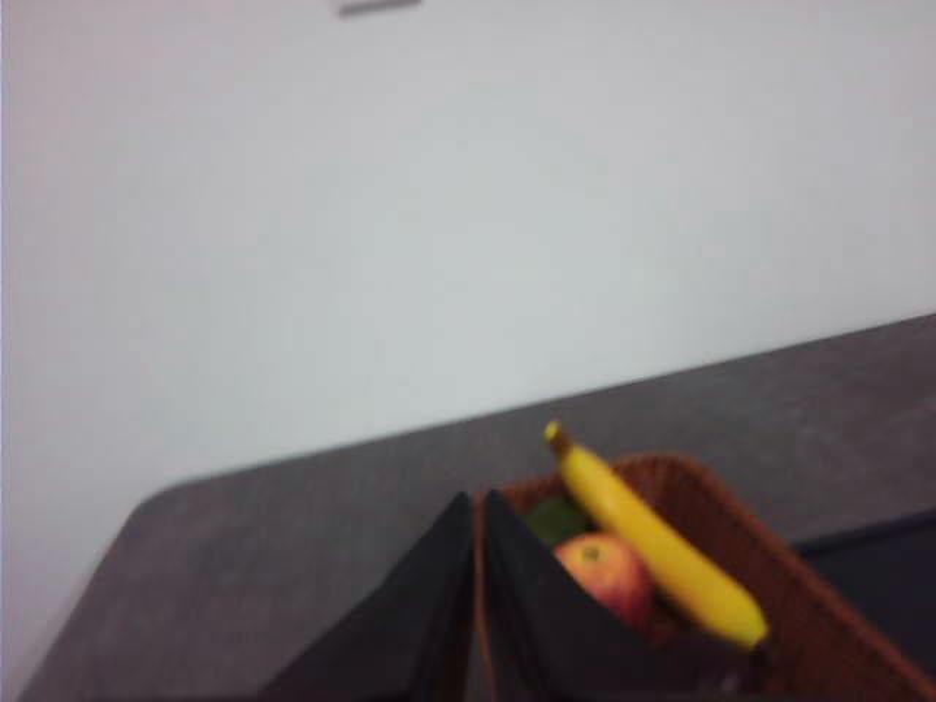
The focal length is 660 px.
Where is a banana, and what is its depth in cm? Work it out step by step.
Position in the image: (658, 549)
Edge pixels: (554, 456), (760, 644)
Apparent span = sqrt((760 - 554)**2 + (644 - 456)**2) = 279 px
Physical span ~ 18.1 cm
Distance = focal length * physical span / apparent span = 660 * 18.1 / 279 = 42.8 cm
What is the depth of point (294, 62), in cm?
64.1
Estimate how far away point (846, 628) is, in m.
0.346
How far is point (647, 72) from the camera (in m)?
0.711
